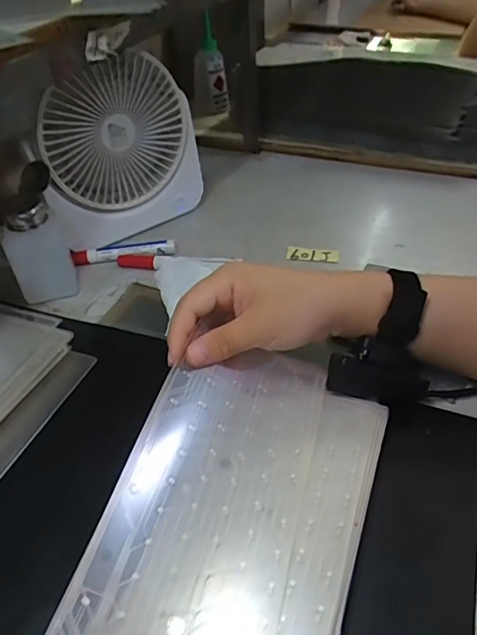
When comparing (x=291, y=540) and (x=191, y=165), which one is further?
(x=191, y=165)

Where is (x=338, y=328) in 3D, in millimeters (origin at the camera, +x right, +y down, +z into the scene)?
(76, 9, 368)

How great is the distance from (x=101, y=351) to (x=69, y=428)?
0.08 meters

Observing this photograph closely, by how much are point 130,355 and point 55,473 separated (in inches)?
4.71

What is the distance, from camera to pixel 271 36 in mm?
1314

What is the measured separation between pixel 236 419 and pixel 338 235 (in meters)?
0.32

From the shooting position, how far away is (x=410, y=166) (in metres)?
0.71

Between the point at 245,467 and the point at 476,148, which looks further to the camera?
the point at 476,148

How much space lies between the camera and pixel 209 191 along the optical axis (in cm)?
66.5

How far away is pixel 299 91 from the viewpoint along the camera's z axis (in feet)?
2.59

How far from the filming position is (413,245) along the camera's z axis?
57.6cm

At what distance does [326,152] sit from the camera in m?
0.76

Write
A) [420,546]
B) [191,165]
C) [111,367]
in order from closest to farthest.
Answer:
[420,546], [111,367], [191,165]

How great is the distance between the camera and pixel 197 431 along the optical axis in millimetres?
323

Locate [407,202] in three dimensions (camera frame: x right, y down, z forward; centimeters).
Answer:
(21.7, -14.8, 62.5)

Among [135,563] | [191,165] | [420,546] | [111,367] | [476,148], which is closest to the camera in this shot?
[135,563]

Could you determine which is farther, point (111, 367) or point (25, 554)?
point (111, 367)

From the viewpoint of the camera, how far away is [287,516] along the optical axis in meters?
0.30

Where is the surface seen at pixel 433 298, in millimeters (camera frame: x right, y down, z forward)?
(141, -13, 351)

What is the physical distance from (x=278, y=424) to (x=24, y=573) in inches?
7.52

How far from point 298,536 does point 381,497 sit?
0.06m

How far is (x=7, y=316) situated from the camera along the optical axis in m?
0.47

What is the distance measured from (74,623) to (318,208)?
0.52 meters
